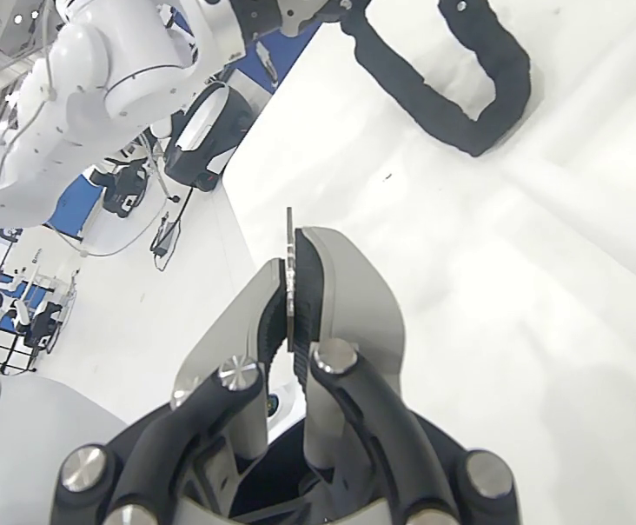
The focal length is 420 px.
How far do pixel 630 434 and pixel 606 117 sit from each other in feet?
0.660

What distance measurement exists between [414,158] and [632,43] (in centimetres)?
19.4

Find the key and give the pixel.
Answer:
[290, 234]

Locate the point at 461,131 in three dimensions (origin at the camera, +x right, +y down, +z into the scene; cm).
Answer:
(12.2, -10.8, 35.8)

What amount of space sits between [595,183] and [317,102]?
0.448 meters

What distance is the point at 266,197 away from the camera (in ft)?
2.016

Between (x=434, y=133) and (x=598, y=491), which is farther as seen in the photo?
(x=434, y=133)

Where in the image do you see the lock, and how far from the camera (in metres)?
(494, 42), 0.338 metres

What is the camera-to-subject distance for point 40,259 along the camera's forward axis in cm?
432.6

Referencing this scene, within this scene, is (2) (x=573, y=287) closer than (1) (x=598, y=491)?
No

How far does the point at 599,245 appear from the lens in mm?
261

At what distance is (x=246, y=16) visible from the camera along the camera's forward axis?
1.073ft

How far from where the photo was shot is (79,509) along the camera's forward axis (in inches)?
2.36

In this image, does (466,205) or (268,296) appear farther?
(466,205)

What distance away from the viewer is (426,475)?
6.6 cm

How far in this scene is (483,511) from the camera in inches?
2.54

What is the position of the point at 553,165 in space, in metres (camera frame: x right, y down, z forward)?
(0.154, -0.063, 0.284)

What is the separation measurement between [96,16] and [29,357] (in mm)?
4485

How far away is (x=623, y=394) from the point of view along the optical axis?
22.9cm
